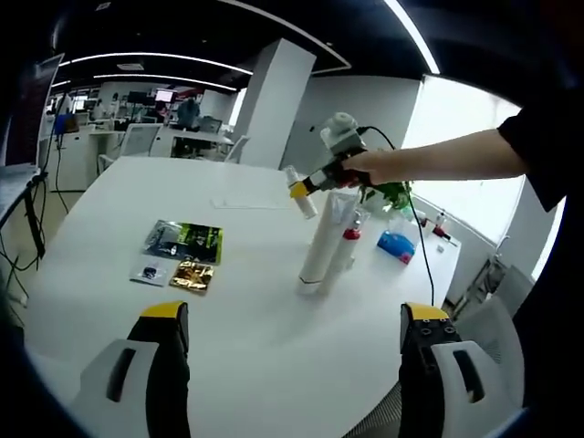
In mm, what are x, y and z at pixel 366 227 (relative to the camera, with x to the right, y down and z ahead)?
(291, 36, 761)

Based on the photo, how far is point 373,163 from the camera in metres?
0.304

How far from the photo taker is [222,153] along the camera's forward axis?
10.793 feet

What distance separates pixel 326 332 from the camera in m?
0.258

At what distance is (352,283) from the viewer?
39.4 centimetres

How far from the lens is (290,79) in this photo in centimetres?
248.3

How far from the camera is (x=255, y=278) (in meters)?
0.324

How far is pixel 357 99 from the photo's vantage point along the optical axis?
2690 millimetres

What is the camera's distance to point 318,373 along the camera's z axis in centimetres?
18.9

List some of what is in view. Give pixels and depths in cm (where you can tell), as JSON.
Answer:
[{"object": "small clear packet", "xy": [149, 271]}, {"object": "green foil sachet", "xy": [187, 241], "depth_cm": 34.1}, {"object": "gold sachet", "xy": [192, 276], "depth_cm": 27.3}, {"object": "smaller red-capped white bottle", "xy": [347, 246], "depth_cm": 30.5}, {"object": "tall white upright tube", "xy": [321, 239], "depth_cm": 27.8}, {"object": "round white table", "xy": [255, 356], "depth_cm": 19.3}]

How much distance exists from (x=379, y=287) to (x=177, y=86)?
6.672 meters

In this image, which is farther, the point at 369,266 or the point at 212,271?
the point at 369,266

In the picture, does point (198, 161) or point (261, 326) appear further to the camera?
point (198, 161)

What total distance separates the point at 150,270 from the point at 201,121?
12.240 ft

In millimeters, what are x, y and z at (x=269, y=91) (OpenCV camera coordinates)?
(-397, -1925, 2449)

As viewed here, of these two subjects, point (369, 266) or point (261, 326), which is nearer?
point (261, 326)

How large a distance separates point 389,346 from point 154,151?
241.4 cm

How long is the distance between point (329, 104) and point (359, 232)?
360.1 cm
